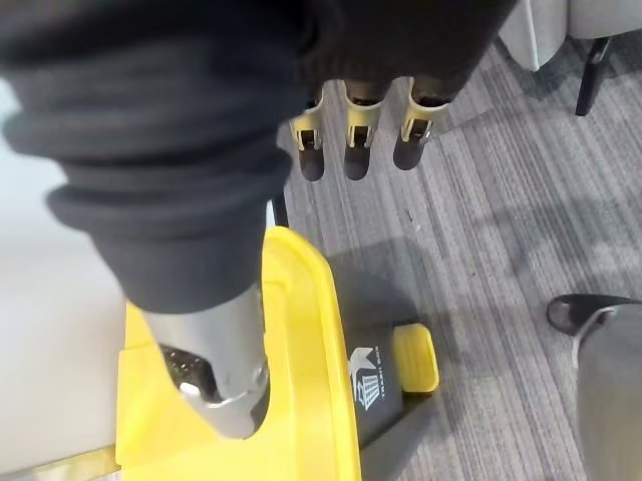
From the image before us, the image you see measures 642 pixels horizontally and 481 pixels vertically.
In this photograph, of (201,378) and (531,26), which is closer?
(201,378)

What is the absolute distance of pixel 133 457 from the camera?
31.1cm

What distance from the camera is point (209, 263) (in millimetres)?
60

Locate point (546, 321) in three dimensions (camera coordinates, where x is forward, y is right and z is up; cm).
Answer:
(48.2, 37.9, -11.6)

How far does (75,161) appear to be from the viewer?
46 millimetres

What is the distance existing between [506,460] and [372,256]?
416 mm

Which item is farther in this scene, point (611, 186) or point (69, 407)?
point (611, 186)

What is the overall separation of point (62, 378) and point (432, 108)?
465mm

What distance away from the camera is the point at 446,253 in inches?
22.95

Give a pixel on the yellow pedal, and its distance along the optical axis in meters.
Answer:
[416, 359], 0.524 meters

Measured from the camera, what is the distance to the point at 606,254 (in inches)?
18.15

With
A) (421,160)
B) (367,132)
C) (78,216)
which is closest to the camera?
(78,216)

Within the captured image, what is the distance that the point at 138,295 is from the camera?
62 mm

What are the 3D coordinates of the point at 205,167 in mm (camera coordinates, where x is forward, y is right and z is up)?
(49, -17, 13)

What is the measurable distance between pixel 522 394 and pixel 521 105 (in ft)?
1.70

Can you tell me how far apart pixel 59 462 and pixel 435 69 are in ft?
1.60

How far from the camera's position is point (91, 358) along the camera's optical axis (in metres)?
0.38

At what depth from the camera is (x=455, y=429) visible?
20.24 inches
